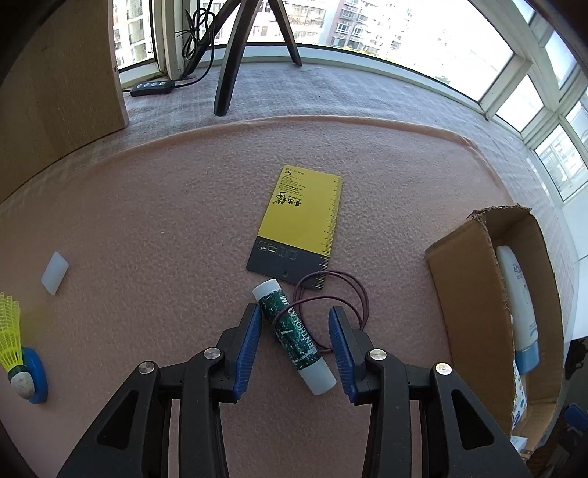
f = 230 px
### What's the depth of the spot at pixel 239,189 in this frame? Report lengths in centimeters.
16 centimeters.

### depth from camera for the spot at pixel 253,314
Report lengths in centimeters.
11 centimeters.

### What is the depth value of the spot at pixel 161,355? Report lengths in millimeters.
108 millimeters.

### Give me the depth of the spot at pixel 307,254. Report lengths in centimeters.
15 centimeters.

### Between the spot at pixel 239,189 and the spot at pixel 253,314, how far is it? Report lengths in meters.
0.09 meters.

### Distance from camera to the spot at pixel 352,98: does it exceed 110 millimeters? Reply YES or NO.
YES.

